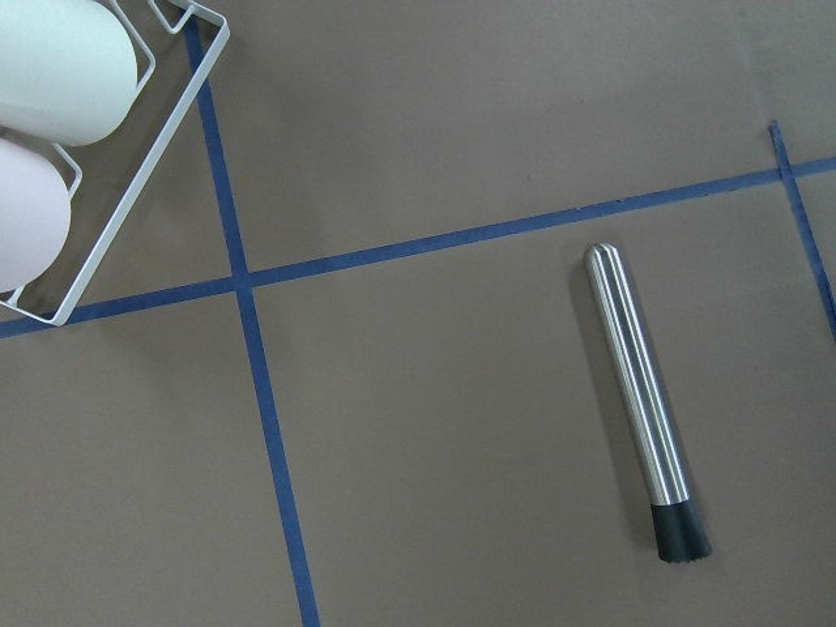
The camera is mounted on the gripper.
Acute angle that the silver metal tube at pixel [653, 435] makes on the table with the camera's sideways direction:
77°
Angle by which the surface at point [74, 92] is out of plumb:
18°
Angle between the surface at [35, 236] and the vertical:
17°
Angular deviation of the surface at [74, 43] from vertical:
28°
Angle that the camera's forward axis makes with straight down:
11°
